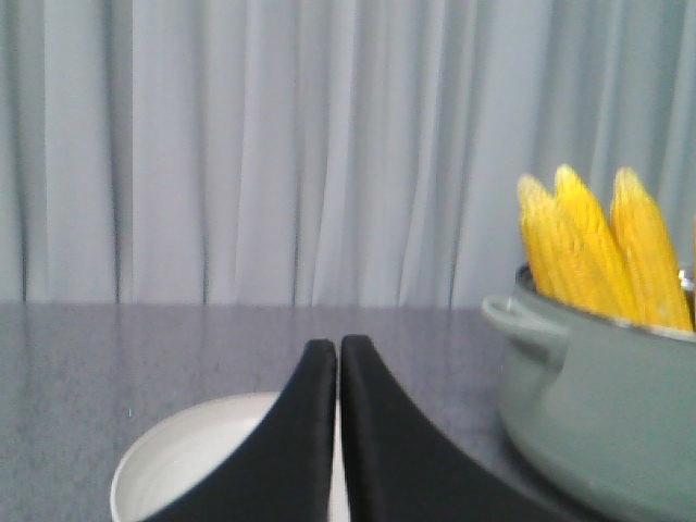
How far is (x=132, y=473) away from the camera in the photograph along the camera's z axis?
0.342m

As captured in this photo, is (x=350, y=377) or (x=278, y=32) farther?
(x=278, y=32)

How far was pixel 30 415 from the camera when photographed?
0.452 metres

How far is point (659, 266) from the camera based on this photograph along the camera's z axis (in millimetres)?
460

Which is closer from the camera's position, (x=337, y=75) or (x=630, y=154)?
(x=337, y=75)

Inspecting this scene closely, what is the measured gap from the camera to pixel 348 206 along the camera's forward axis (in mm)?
778

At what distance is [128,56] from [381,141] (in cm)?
36.4

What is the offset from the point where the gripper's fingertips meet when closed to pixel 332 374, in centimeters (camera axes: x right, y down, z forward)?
(-0.1, -0.4, -2.1)

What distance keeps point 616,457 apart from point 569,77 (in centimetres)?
63.1

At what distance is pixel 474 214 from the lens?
810 mm

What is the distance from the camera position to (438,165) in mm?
790

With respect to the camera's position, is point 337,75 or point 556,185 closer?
point 556,185

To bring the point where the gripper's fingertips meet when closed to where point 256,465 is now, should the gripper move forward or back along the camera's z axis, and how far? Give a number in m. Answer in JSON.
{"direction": "back", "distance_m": 0.049}

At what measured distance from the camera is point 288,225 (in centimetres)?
78.4

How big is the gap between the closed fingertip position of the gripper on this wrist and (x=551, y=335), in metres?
0.272

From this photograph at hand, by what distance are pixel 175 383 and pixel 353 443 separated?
1.565 ft

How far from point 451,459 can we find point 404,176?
0.734 meters

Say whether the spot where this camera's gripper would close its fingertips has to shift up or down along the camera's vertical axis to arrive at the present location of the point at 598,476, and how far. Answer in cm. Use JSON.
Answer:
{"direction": "down", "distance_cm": 11.9}

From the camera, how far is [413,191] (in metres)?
0.797

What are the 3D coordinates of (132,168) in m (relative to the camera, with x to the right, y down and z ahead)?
(-0.281, -0.093, 0.733)

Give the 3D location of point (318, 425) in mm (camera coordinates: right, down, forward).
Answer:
(-3, 29, 82)

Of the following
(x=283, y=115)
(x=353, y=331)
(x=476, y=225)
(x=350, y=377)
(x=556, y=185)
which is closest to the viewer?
(x=350, y=377)

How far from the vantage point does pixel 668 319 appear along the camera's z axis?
44.6 centimetres

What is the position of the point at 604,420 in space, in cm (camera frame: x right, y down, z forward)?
(16.2, 11.3, 33.3)

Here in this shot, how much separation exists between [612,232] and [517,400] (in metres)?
0.195

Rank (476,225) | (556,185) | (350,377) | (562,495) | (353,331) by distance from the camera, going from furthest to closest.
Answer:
1. (476,225)
2. (353,331)
3. (556,185)
4. (562,495)
5. (350,377)

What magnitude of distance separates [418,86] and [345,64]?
11.1 cm
